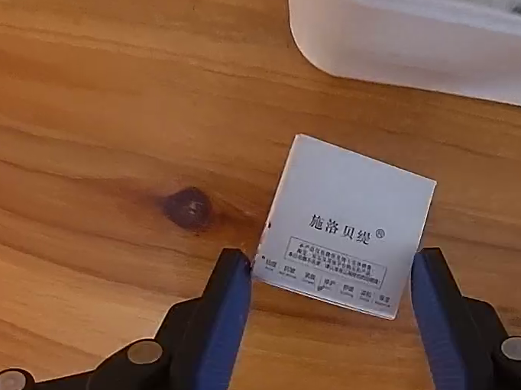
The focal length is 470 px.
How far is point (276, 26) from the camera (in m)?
0.171
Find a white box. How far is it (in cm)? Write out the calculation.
Pixel: (350, 224)
Endpoints: (322, 301), (368, 157)
Span in the image = √((368 − 322)² + (301 − 157)²) = 151 px
Real span ≈ 4.2 cm
Distance = focal length × real span ÷ span in the image = 470 × 4.2 ÷ 151 = 13.1 cm
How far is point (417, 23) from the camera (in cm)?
10.0
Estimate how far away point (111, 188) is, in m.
0.155
